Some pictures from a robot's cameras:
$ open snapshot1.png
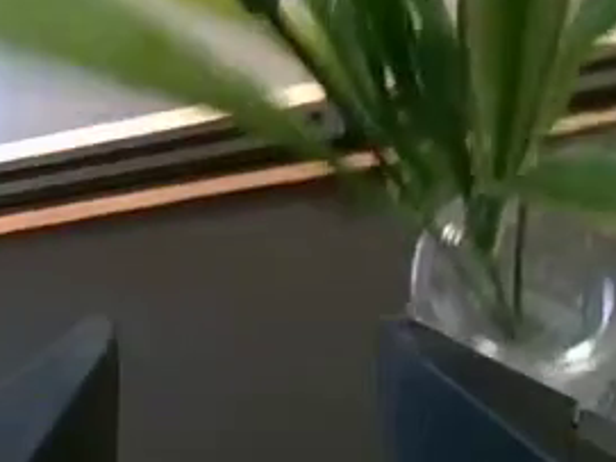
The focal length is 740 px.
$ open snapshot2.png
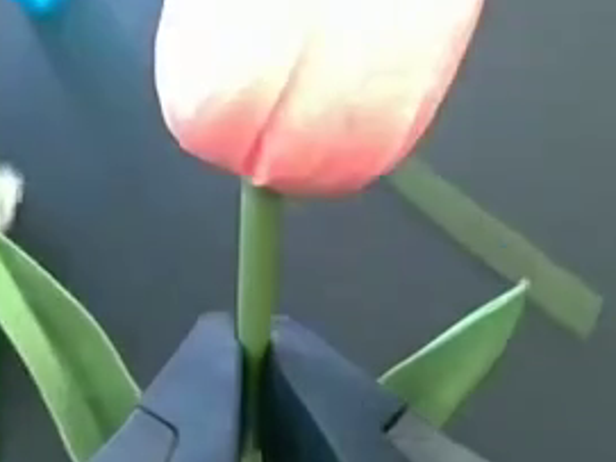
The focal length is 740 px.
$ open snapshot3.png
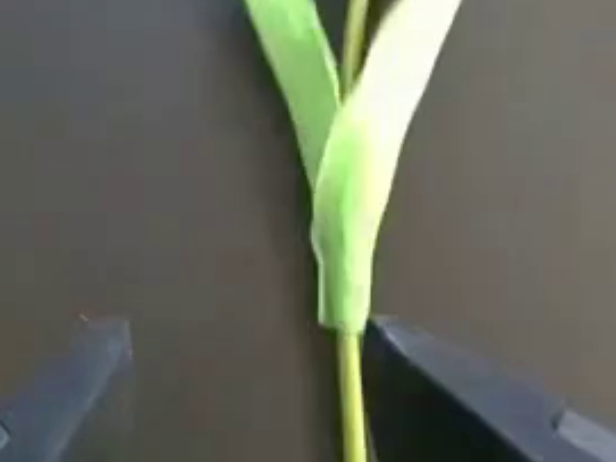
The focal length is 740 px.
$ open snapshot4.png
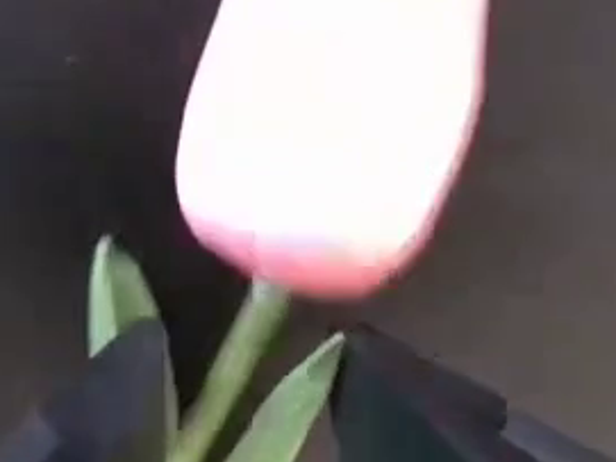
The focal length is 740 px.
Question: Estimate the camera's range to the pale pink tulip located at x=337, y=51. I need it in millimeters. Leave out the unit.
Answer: 85

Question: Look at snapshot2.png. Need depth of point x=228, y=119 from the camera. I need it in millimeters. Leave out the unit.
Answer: 84

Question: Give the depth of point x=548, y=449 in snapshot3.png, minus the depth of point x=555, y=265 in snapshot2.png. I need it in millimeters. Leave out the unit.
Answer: -246

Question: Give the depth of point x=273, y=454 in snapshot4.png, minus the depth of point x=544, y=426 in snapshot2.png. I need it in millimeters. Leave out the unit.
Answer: -180

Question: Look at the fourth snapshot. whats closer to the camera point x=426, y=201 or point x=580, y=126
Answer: point x=426, y=201

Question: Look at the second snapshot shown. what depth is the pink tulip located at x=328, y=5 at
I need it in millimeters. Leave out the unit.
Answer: 81

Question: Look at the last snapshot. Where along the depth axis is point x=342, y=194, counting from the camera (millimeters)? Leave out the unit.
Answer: 86

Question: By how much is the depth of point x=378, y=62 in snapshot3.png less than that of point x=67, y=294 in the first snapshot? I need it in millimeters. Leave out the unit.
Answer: 171

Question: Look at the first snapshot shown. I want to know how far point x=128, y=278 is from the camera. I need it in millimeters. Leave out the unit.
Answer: 335

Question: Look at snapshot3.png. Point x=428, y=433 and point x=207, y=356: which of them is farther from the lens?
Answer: point x=207, y=356

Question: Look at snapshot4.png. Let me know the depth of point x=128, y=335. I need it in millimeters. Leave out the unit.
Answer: 92

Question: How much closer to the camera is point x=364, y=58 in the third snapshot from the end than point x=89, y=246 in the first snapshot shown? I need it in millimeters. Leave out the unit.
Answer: 263

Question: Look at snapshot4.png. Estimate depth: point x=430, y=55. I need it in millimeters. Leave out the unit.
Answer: 85

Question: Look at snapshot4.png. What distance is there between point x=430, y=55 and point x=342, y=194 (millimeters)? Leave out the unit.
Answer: 18

